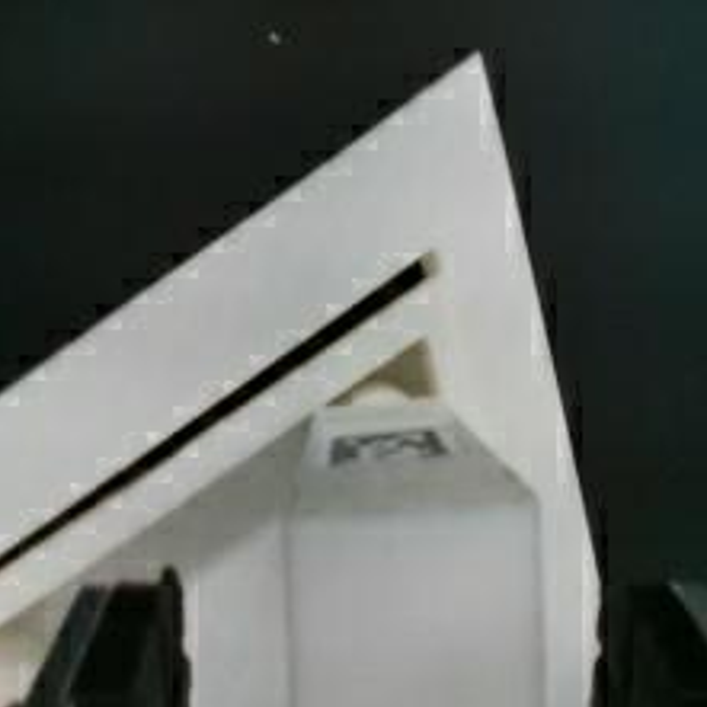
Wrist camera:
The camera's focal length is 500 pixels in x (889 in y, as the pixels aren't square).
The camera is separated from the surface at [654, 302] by 15 centimeters.
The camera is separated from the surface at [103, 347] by 12 centimeters.
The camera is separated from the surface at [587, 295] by 15 centimeters.
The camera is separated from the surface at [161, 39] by 14 centimeters.
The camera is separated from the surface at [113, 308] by 15 centimeters.
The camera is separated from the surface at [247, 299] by 12 centimeters.
